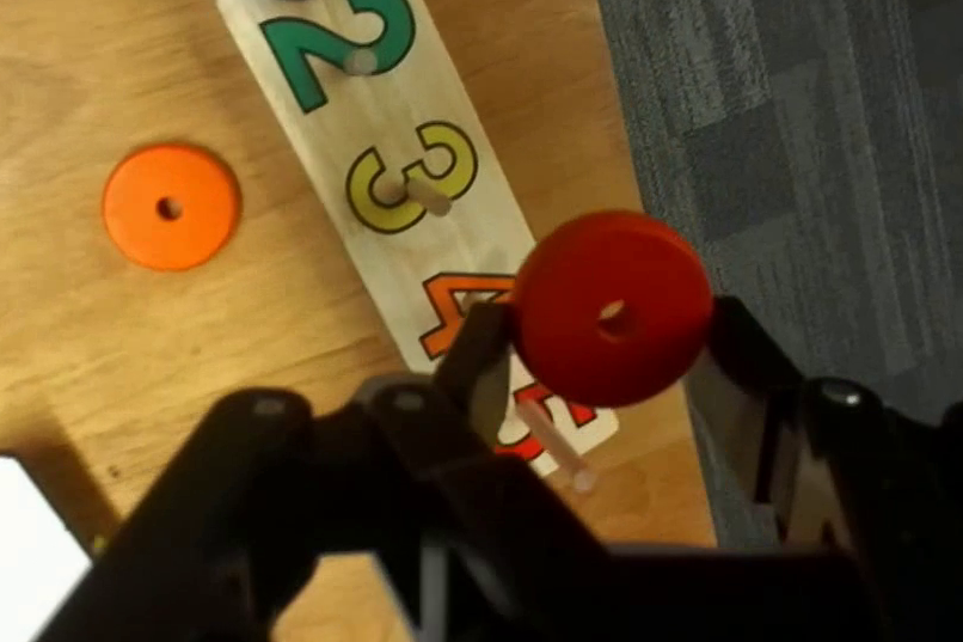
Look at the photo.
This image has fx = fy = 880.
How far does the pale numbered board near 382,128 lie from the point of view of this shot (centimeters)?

That's 25.9 cm.

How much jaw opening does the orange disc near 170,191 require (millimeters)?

Maybe 38 mm.

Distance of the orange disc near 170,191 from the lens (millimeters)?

It's roughly 251 mm from the lens.

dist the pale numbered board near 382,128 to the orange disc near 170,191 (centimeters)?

Looks like 6.4 cm.

